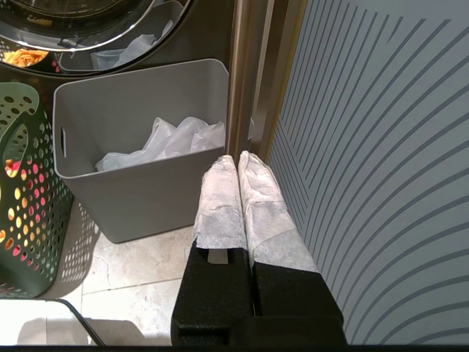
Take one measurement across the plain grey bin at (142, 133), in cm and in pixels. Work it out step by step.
Physical span ≈ 37.0 cm
Endpoints: (132, 71), (160, 231)
Span in the image = √((160 - 132)² + (231 - 71)²) = 162 px
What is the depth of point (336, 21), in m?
0.249
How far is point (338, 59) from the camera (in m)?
0.252
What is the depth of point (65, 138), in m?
0.625
